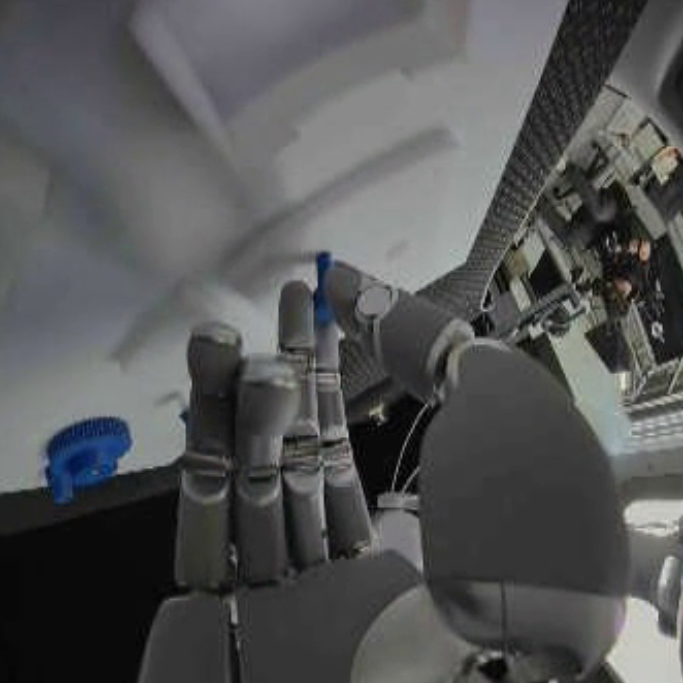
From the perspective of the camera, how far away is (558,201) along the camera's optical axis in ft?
6.007

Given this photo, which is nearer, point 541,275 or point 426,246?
point 426,246

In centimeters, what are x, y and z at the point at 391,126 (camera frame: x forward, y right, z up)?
(9.5, 1.7, 6.6)

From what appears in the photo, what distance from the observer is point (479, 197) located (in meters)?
0.166

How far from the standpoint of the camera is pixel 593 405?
2364mm

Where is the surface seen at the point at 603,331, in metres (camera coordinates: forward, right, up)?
(2.014, 2.632, 0.193)

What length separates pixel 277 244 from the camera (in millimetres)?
119

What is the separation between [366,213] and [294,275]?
0.043m

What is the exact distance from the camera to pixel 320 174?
0.332ft

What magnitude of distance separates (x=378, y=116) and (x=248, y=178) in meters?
0.048

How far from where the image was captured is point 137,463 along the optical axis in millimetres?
225

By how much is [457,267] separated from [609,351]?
3102 mm

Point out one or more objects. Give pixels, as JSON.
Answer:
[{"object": "small blue pin", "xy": [322, 283]}]

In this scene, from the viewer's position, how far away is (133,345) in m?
0.115

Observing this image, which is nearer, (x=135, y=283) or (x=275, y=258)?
(x=135, y=283)

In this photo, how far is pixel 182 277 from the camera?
105 mm

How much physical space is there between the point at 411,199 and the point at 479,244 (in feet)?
0.509

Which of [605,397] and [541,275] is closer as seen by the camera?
[541,275]
